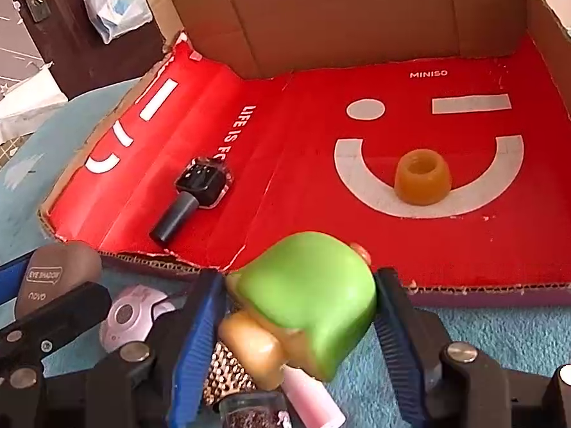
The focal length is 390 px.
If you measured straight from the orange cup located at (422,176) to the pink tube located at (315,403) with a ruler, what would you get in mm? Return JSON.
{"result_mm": 139}
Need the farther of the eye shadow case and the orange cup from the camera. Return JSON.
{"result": "orange cup"}
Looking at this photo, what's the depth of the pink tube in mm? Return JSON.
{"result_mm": 152}
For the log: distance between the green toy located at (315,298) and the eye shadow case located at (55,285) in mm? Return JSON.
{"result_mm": 128}
